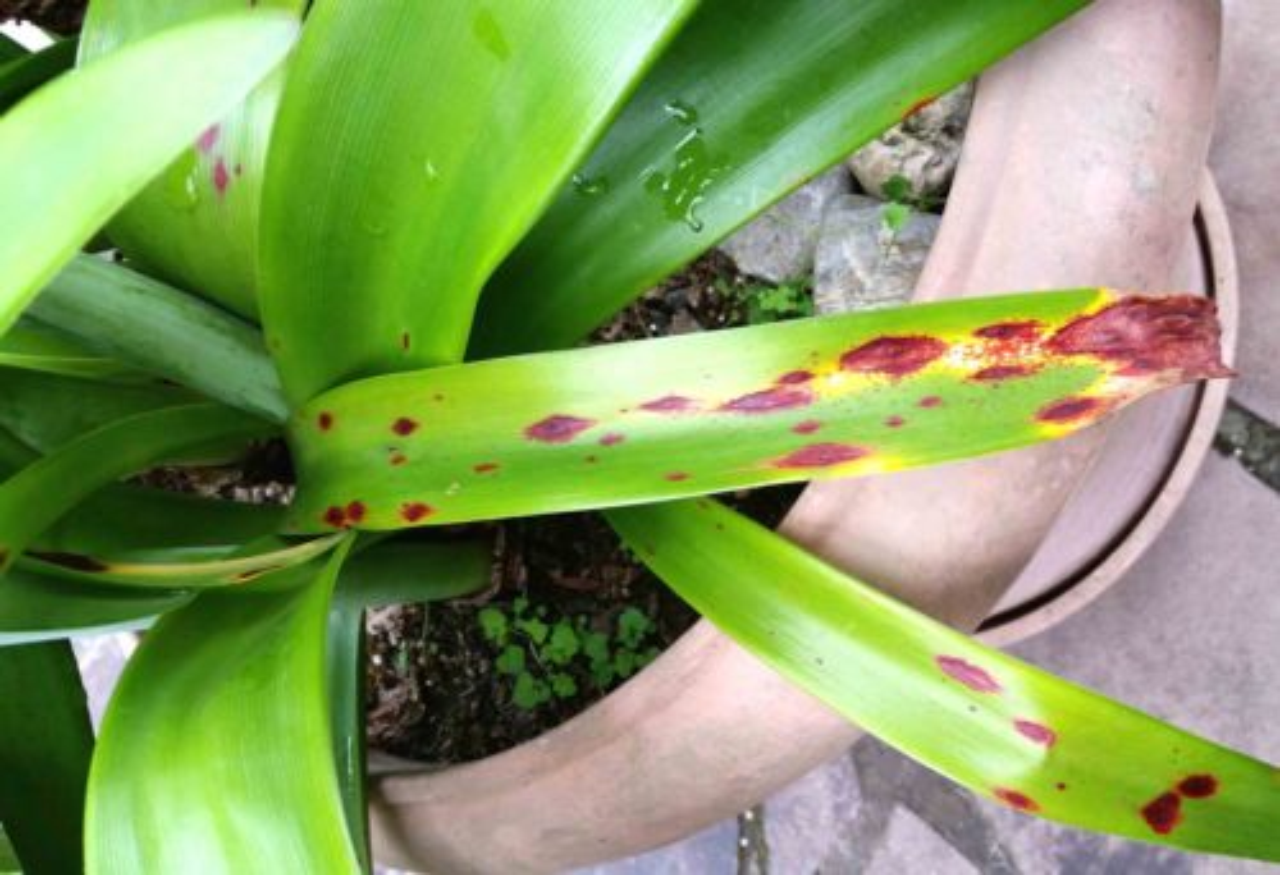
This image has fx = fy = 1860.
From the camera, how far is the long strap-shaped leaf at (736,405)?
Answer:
around 59.0cm
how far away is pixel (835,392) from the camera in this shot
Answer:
around 58.8cm
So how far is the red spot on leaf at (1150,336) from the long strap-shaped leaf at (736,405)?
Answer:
around 12.9cm
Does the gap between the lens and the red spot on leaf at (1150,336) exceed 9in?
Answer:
yes
